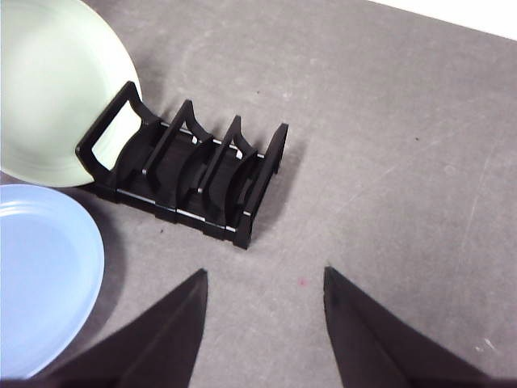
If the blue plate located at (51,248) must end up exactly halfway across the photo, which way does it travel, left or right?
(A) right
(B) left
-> A
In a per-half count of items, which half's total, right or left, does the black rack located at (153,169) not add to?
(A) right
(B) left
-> A
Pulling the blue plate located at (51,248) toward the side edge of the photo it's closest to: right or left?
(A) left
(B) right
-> A
